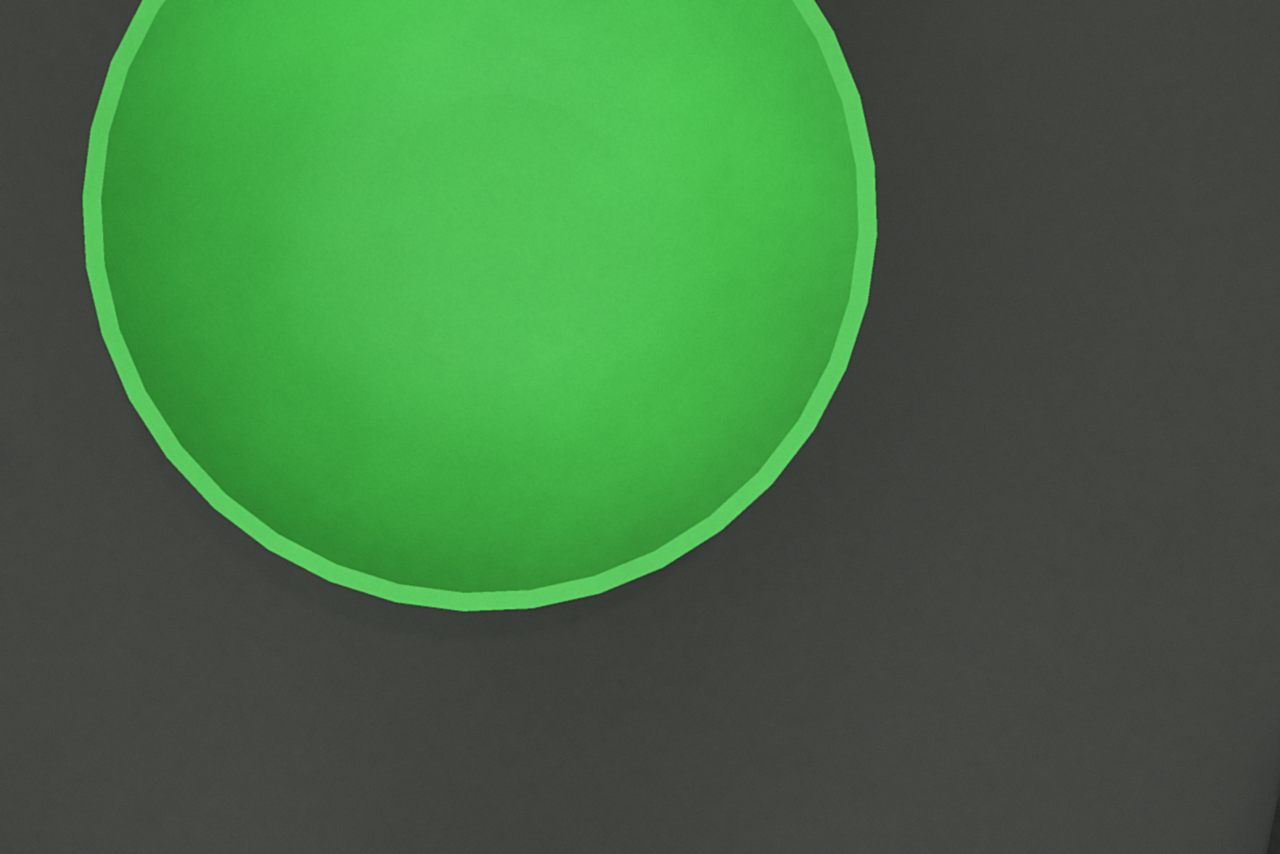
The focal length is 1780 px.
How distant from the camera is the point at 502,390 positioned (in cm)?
33.8

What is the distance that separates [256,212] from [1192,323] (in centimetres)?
17.8

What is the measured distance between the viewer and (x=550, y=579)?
0.983 feet

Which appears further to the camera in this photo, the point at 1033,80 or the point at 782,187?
the point at 1033,80

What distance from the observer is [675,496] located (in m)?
0.311

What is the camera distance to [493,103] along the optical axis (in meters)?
0.336

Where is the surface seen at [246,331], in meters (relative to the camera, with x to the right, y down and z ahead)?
(-0.071, -0.017, 0.324)

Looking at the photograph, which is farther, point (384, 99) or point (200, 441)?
point (384, 99)

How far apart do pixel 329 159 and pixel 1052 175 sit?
137 millimetres

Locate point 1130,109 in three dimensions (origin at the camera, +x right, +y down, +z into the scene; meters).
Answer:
(0.094, -0.061, 0.340)

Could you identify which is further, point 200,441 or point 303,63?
point 303,63

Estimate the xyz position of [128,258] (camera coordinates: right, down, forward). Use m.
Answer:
(-0.087, -0.029, 0.302)

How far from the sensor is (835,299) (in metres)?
0.301

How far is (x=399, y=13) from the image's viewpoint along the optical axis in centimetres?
32.7

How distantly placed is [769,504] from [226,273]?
0.362 ft

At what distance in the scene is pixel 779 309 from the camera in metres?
0.317

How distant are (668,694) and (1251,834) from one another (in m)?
0.116

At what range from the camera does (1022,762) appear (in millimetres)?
345

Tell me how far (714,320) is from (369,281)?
0.066 metres

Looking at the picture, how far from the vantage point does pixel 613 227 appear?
0.337 m

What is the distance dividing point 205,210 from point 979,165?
14.5 centimetres
